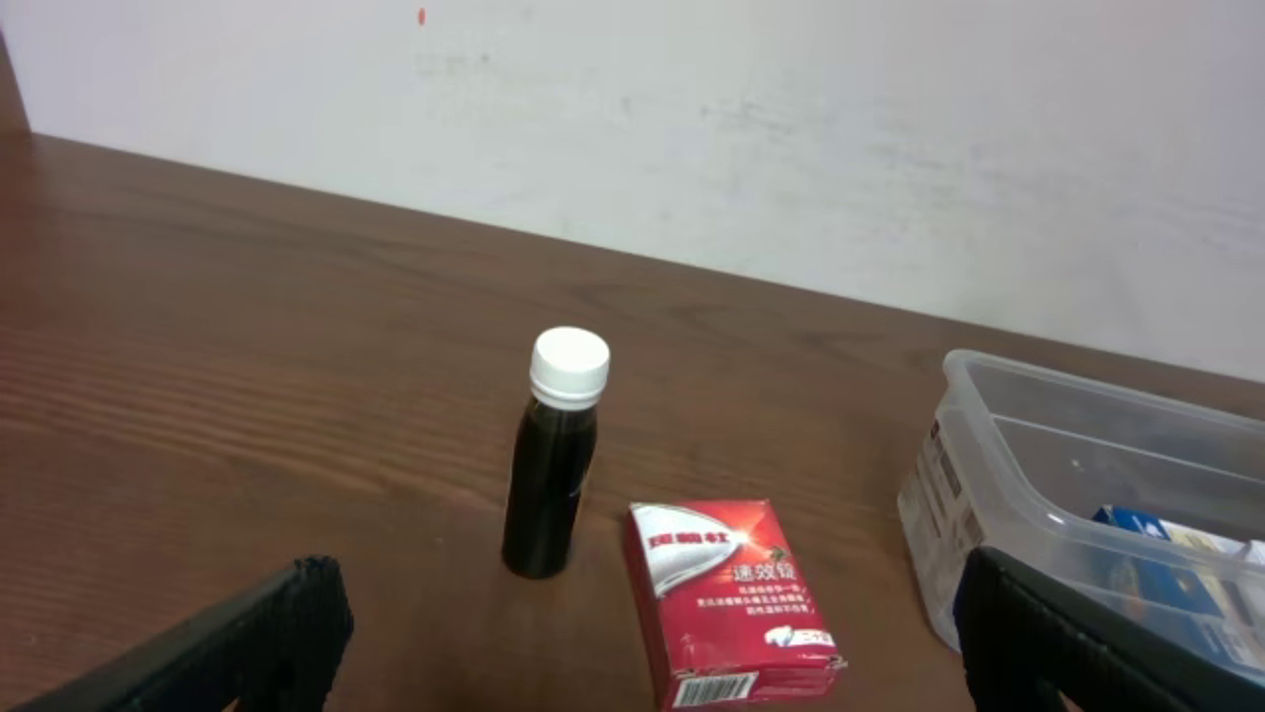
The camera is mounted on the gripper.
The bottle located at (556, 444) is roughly 0.029 m across.
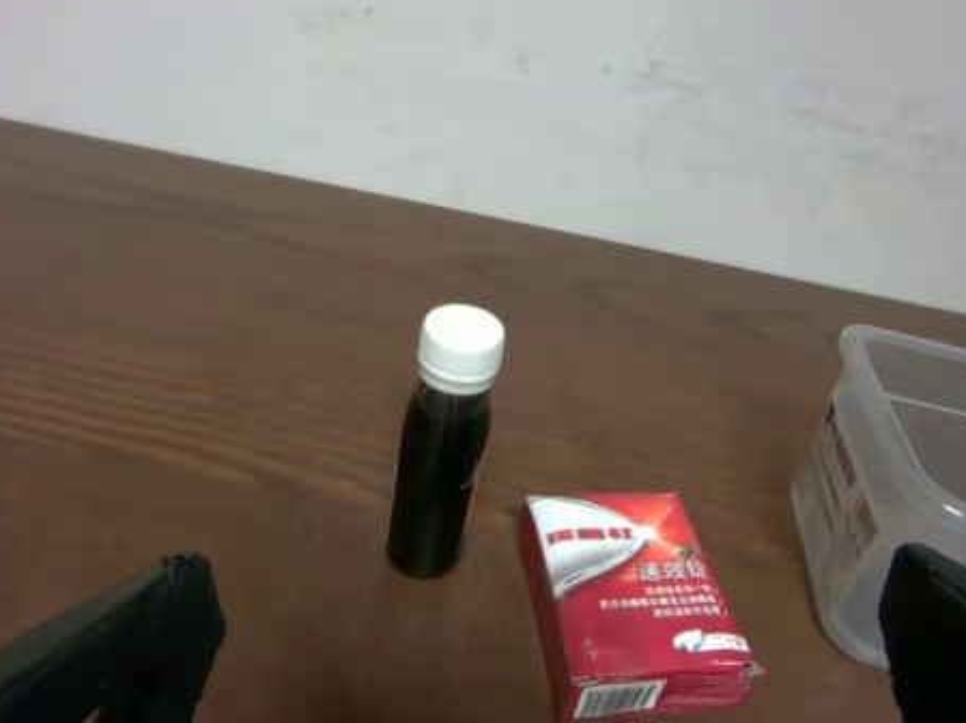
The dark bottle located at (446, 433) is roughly 0.029 m across.
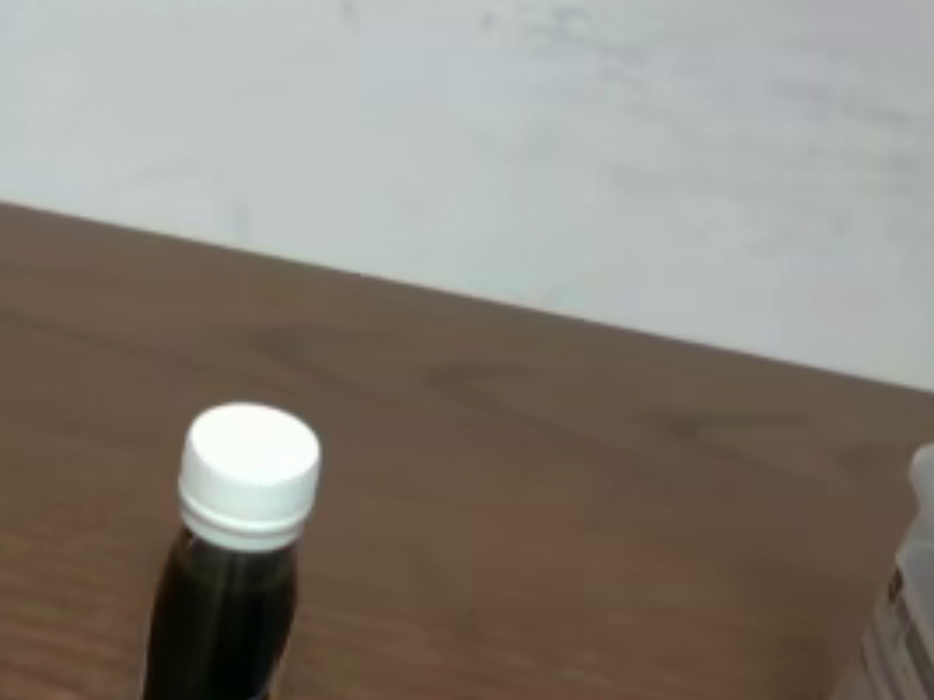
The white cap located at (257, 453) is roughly 0.028 m across.
